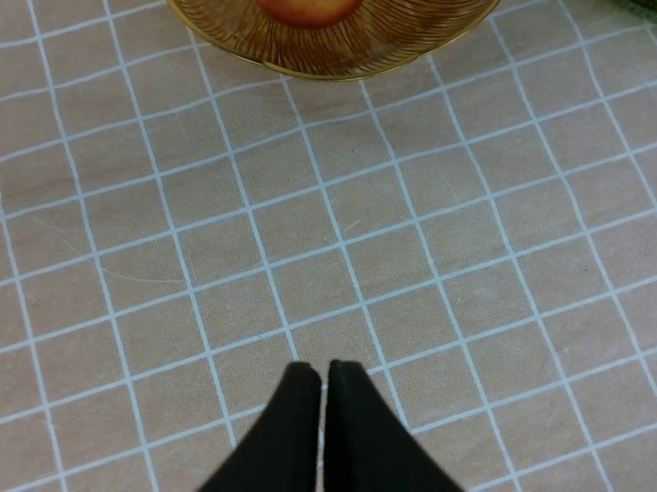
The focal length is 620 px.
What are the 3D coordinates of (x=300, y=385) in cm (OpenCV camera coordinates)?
(-0.5, 2.4, 10.5)

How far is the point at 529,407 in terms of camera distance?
1.160 feet

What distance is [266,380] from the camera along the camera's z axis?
35.1 centimetres

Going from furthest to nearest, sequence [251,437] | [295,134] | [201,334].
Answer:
[295,134]
[201,334]
[251,437]

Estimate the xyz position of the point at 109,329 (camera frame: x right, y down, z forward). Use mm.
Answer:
(-127, 49, 355)

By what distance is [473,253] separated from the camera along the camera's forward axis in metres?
0.376

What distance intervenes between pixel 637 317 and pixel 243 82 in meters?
0.280

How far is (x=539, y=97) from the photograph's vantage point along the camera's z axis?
1.328 feet

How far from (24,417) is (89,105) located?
19.3 centimetres

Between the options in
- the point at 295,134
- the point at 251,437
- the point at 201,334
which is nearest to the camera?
the point at 251,437

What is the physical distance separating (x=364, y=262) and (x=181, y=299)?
11.1 centimetres

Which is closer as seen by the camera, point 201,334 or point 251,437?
point 251,437

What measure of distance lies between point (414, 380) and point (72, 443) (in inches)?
7.64

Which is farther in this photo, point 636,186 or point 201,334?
point 636,186

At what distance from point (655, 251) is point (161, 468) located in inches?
12.43

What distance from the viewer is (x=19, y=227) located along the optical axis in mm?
369

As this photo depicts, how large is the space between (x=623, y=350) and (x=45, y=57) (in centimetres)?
40.0

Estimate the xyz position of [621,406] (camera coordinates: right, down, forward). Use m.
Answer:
(0.166, 0.091, 0.356)

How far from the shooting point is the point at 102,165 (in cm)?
38.1

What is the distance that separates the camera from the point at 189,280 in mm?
365

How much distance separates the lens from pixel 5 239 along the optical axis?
1.204 feet

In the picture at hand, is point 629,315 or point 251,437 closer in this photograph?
point 251,437

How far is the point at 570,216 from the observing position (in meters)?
0.385
